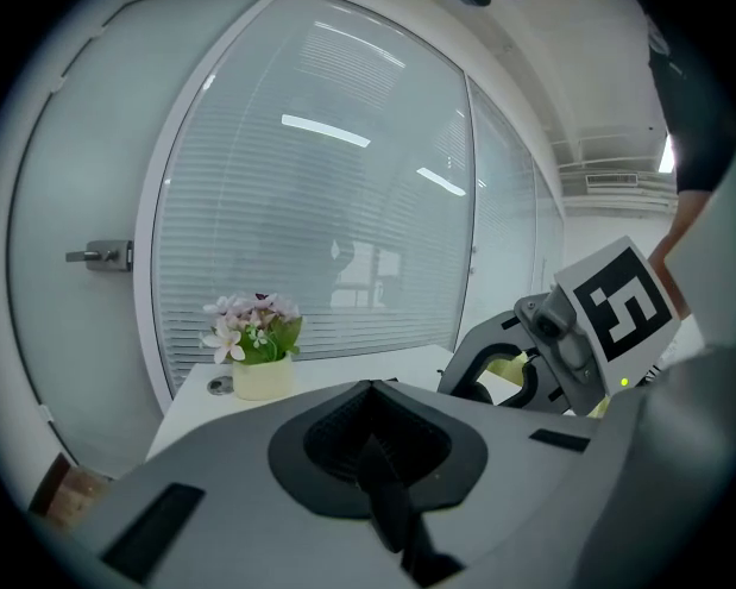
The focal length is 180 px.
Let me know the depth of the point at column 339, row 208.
About 44.9 centimetres.

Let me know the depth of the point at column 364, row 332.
About 54.8 centimetres.

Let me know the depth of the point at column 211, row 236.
About 32.2 centimetres.

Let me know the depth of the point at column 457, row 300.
About 72.9 centimetres.

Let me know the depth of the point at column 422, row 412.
About 6.5 centimetres.

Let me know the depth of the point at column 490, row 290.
About 83.1 centimetres.

